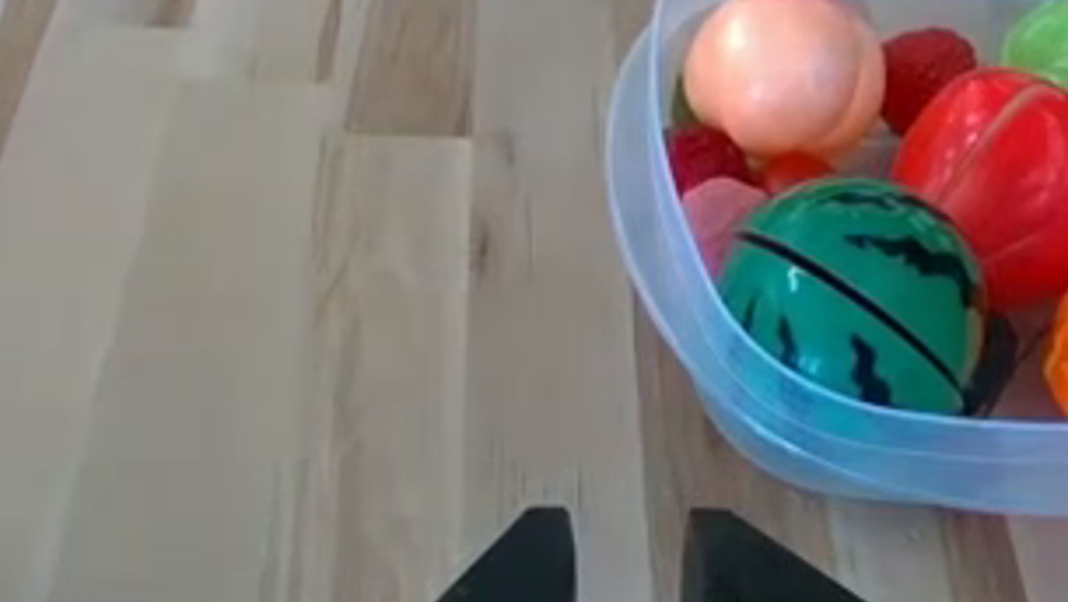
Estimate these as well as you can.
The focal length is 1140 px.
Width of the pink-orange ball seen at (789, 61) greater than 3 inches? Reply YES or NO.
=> NO
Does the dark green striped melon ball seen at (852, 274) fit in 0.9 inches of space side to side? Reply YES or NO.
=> NO
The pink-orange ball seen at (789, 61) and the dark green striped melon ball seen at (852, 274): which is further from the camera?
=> The pink-orange ball
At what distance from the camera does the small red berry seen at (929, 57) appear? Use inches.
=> About 12.4 inches
